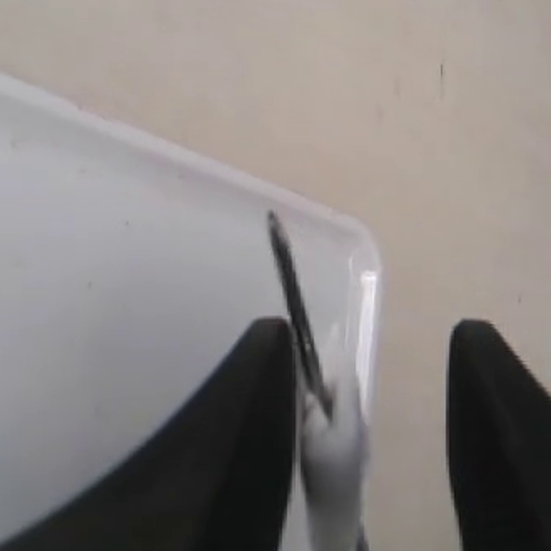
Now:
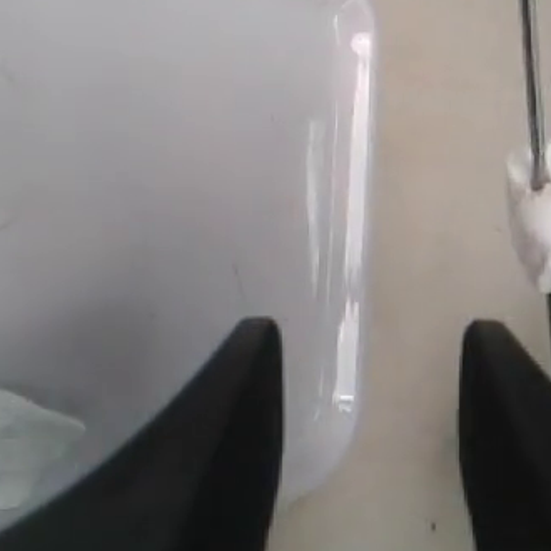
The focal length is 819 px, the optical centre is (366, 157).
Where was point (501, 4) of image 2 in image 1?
[490, 242]
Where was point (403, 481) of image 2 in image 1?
out of view
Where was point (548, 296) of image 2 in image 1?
hidden
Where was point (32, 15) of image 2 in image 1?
[143, 267]
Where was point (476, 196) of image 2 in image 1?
hidden
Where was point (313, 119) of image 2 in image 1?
[329, 338]
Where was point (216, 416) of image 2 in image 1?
on the gripper
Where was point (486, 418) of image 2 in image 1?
on the gripper
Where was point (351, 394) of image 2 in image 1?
out of view
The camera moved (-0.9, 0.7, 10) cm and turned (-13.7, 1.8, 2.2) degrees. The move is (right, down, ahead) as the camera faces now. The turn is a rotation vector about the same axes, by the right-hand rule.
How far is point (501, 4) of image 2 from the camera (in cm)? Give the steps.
In image 1: (490, 242)
Lens distortion: small
Without the rotation = (490, 242) rotated by (13.7, -1.8, -2.2) degrees = (464, 41)
Parallax in x = 464 - 501 = -37 px
Pixels from centre = 464 - 366 = 98 px
Depth = (focal length · move right - pixels from centre · move ahead) / parallax = (819 · (-0.9) - 98 · 10) / (-37) = (-737.1 - 980) / (-37) = -1717.1 / (-37) = 46.4 cm
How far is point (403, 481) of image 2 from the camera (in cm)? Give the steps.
In image 1: out of view, so can't triangulate
Estimated depth ≈ 36.9 cm
